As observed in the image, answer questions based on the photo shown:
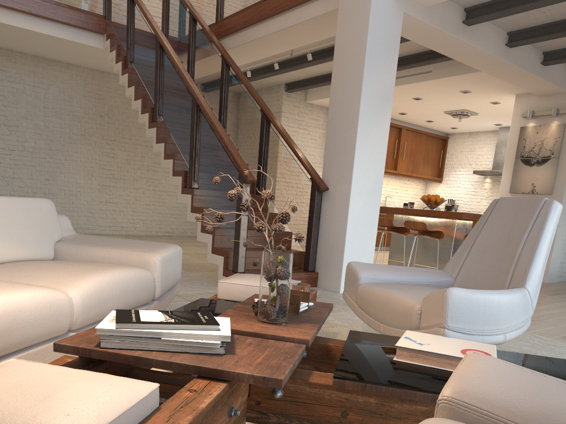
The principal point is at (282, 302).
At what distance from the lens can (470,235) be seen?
3.05m

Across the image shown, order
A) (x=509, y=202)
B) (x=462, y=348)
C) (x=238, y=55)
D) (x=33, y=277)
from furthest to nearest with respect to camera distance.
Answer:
(x=238, y=55) > (x=509, y=202) > (x=33, y=277) > (x=462, y=348)

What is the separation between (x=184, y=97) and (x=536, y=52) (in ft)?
14.8

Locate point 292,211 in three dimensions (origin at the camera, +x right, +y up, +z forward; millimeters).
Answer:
(31, 311, 1652)

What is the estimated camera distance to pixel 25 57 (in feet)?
25.4

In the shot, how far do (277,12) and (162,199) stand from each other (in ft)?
15.6

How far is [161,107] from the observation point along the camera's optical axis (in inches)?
228

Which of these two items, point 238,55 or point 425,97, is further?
point 425,97

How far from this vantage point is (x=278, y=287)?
1.80 m

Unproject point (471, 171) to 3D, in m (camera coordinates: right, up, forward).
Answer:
(4.34, 3.00, 11.12)

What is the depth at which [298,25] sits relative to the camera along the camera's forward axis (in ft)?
18.2

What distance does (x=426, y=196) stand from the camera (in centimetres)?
657

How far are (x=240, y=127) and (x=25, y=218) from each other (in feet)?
12.5

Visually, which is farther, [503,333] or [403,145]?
[403,145]

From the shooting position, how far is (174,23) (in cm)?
731

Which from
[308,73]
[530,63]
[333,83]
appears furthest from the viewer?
[308,73]

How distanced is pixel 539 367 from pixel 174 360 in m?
1.28

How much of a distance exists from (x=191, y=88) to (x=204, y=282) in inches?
81.4

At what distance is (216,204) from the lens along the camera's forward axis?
4.88 metres

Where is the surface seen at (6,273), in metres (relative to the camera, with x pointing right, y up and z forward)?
(-1.31, 0.13, 2.29)

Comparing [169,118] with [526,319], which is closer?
[526,319]

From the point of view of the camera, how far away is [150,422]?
3.43ft

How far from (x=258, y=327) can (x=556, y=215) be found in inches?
74.1
